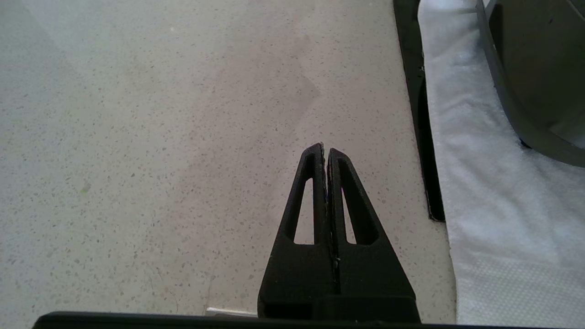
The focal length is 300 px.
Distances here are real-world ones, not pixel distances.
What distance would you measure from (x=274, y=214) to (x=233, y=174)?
0.063 metres

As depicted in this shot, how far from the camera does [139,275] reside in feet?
0.859

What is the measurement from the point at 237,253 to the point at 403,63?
1.113 feet

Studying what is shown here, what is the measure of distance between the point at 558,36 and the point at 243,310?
0.370 metres

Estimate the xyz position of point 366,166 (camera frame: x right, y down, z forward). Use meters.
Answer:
(0.079, -0.002, 0.327)

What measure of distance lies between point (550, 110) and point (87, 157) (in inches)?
18.99

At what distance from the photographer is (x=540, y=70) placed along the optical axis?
292 millimetres

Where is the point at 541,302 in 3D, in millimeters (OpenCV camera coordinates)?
(224, 122, 268)

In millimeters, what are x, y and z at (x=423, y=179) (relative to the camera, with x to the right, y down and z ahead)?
(141, 12, 324)

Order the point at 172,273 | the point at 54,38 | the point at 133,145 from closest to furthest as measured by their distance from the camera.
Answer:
the point at 172,273
the point at 133,145
the point at 54,38

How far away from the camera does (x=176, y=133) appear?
33.7cm

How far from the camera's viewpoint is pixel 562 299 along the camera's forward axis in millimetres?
270

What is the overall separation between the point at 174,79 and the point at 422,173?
1.060 feet

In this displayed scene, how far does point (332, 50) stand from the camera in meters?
0.423

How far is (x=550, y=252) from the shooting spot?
0.952 ft

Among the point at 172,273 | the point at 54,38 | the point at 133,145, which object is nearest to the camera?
the point at 172,273

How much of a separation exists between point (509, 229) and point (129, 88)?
46.1cm

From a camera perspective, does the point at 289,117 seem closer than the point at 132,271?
No

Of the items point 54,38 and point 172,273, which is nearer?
point 172,273

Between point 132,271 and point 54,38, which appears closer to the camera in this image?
point 132,271

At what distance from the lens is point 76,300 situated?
251mm

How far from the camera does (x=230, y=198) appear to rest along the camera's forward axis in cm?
30.0

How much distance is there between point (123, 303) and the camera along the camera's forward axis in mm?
250
